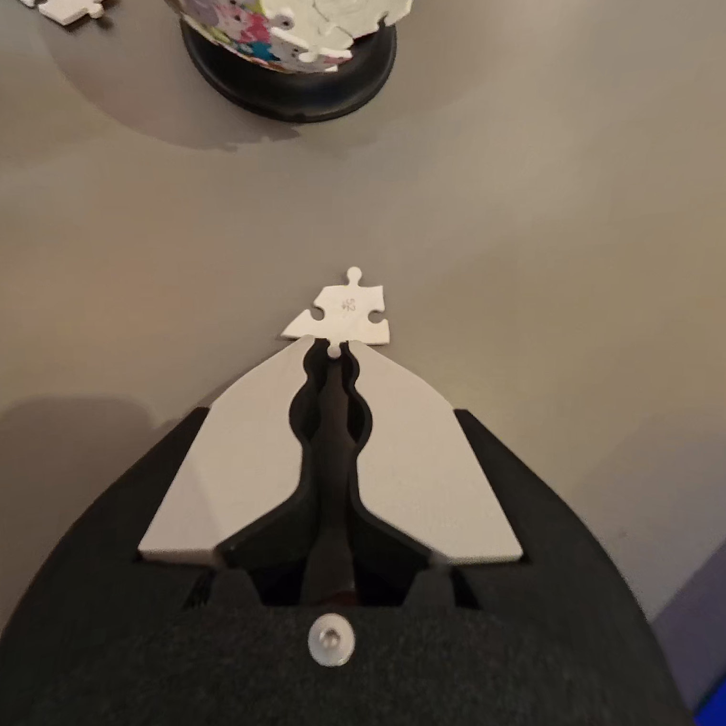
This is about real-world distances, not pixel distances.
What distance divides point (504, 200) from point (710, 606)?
0.180 m

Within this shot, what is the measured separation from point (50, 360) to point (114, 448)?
3.8 centimetres

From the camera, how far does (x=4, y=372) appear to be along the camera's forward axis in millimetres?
120

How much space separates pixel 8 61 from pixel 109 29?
0.040 metres

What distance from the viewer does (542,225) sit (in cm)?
17.6

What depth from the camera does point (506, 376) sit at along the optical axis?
0.518 ft

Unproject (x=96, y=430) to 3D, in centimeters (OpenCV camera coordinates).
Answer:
(-9.1, 2.3, 12.2)

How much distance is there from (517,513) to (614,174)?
7.26 inches

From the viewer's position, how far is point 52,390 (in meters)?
0.122

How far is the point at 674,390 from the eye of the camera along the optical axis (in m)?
0.172

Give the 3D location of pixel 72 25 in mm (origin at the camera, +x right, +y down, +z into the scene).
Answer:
(-116, -133, 149)

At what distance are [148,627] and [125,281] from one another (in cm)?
12.3

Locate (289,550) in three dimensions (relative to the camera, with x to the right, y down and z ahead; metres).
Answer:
(-0.014, 0.035, 0.068)

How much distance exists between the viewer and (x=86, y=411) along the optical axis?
0.403 feet

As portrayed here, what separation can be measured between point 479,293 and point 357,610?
0.136m

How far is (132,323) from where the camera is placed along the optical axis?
0.433 feet

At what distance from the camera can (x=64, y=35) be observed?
0.484ft

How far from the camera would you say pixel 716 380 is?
6.97 inches
